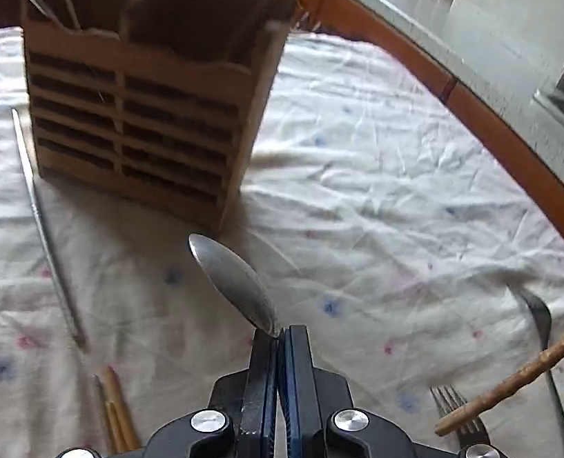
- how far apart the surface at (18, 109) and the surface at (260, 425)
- 346 millimeters
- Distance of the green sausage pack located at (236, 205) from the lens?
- not in the image
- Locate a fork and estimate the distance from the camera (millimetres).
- (471, 434), 207 millimeters
